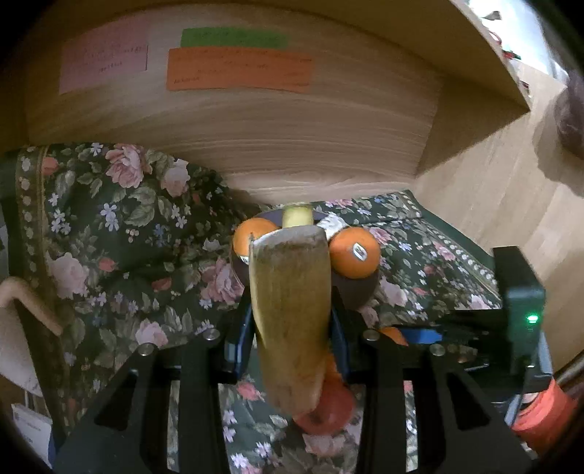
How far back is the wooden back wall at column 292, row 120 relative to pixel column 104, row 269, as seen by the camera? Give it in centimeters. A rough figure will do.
About 13cm
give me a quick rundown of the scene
A black two-fingered gripper is holding a tan, oblong object over a dark floral cloth. Behind it are several round orange and red items and a dark dish, with wooden walls at the back and side. Another black device sits on the right, near something red at the edge.
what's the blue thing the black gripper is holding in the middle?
It's tan/brown, not blue.
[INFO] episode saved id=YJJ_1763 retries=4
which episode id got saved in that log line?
The saved episode id is YJJ_1763.
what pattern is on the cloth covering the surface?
It has a floral print of pink roses and small pale flowers on a dark background.
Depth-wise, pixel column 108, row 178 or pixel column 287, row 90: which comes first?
Pixel column 108, row 178
